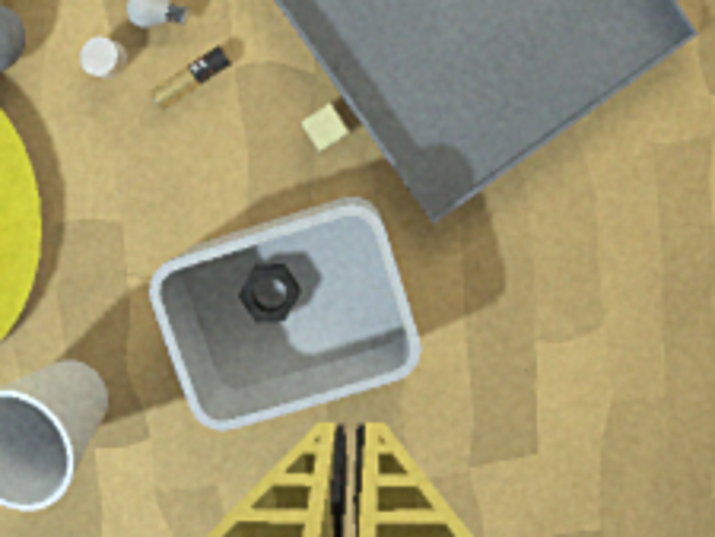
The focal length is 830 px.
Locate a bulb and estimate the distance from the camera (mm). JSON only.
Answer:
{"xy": [154, 11], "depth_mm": 464}

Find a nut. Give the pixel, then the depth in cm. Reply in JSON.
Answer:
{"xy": [268, 274], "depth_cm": 48.9}

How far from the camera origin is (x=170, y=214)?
1.653 ft

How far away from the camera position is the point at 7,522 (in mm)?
538

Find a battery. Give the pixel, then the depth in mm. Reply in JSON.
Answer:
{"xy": [192, 77], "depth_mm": 477}

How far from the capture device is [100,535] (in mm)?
538

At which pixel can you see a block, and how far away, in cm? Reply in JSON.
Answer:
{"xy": [325, 128], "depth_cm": 47.5}

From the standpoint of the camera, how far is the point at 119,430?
526 mm

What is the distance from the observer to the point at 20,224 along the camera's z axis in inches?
19.33

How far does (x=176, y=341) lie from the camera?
45.1 centimetres

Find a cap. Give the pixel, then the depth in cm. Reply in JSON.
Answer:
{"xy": [103, 58], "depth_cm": 46.7}

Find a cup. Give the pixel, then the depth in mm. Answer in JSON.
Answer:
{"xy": [27, 440], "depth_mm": 485}
